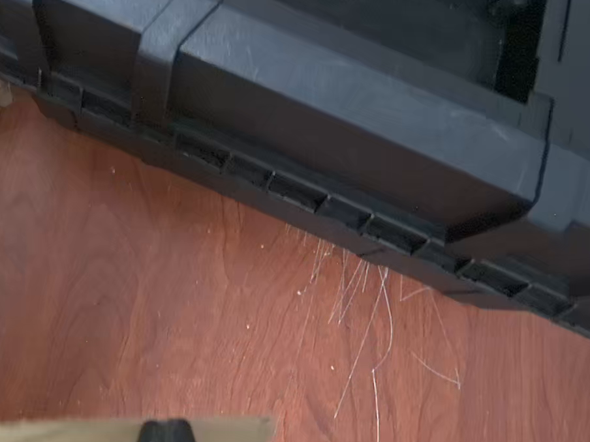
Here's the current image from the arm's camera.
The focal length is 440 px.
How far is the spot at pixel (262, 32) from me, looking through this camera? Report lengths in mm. 190 millimetres
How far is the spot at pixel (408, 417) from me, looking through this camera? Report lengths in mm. 372 millimetres
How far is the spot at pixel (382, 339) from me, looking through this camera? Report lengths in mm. 376 millimetres
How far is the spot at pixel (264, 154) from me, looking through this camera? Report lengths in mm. 242 millimetres
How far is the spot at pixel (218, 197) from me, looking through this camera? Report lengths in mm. 347 millimetres
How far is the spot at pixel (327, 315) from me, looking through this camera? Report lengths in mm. 363 millimetres
